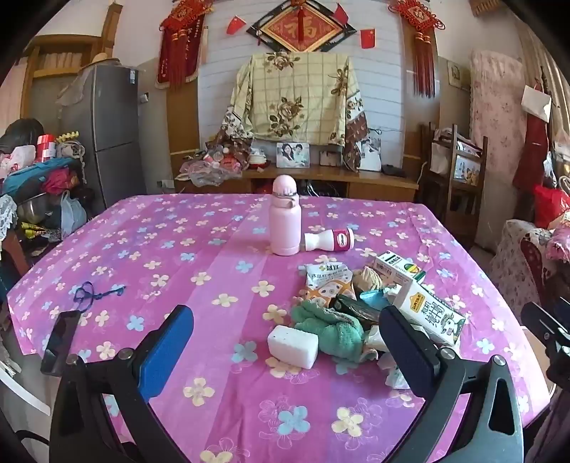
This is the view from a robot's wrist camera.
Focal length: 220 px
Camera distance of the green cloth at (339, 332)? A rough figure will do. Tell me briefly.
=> Estimated at 10 inches.
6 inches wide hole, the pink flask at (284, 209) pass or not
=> yep
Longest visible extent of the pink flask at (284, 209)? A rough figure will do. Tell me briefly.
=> Approximately 7 inches.
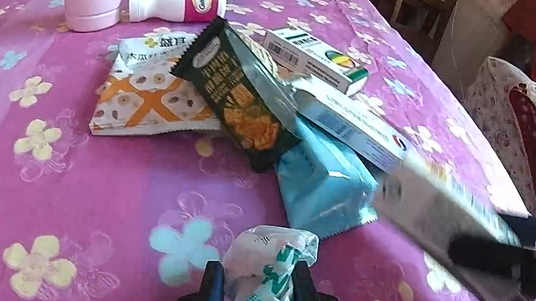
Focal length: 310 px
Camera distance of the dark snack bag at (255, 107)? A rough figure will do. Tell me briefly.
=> Estimated at 7 inches.
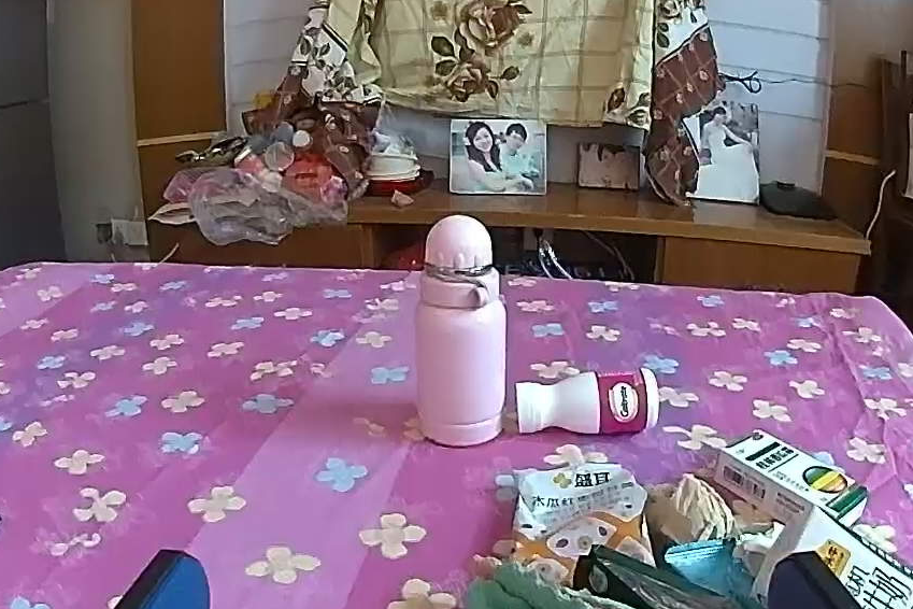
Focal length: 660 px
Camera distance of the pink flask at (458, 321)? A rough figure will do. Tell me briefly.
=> Estimated at 18 inches.
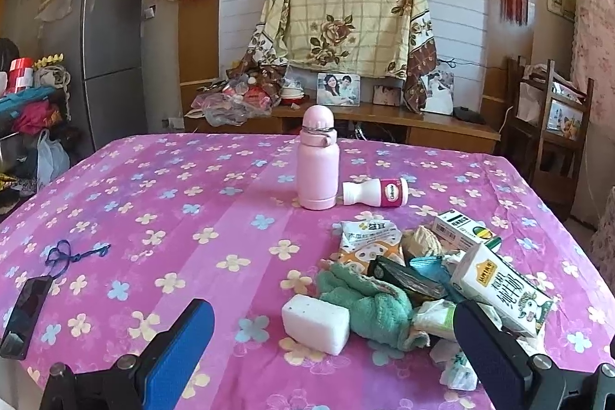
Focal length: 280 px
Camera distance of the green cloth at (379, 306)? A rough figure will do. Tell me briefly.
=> Estimated at 10 inches.
